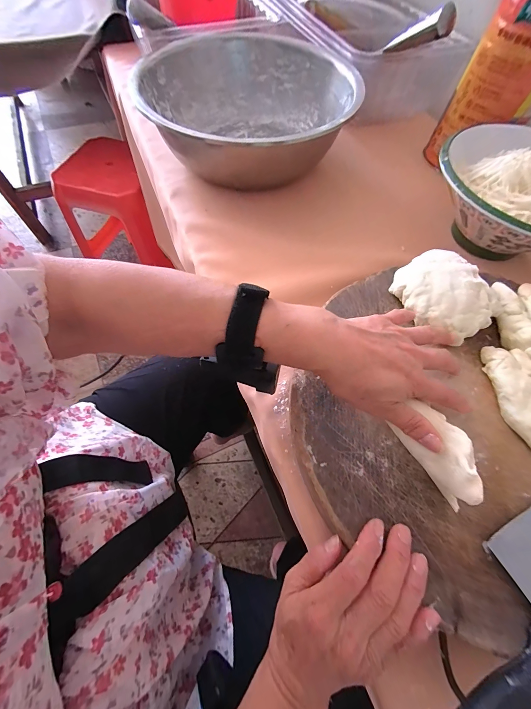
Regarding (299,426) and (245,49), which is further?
(245,49)

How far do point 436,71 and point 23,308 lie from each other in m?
0.78

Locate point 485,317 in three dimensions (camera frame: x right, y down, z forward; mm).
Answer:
(222, -37, 286)

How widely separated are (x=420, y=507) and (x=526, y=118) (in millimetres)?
595

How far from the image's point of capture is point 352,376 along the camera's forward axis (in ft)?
0.69

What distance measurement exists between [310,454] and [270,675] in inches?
6.38

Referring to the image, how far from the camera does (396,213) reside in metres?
0.59

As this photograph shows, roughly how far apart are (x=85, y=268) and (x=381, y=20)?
2.741 feet

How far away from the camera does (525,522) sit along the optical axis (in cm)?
22.3

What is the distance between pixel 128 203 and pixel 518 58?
34.61 inches

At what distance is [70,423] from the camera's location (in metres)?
0.34

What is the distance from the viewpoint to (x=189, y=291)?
19.7 centimetres

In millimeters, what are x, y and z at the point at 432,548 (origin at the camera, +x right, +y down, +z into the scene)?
(130, 151, 221)

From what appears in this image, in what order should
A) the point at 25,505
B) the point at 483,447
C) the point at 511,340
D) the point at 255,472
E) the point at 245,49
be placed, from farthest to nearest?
1. the point at 255,472
2. the point at 245,49
3. the point at 511,340
4. the point at 483,447
5. the point at 25,505

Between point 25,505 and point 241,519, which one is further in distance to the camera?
point 241,519

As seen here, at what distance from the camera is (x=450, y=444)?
8.45 inches

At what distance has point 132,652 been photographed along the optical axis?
0.22 metres

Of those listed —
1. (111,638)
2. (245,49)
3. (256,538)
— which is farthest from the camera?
(256,538)

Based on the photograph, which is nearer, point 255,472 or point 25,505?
point 25,505

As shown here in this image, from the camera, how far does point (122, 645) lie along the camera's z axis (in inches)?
8.18

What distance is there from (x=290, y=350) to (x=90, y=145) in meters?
1.12

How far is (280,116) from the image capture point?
564 millimetres

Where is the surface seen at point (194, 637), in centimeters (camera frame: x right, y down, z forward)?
(-7.7, 30.5, 30.5)
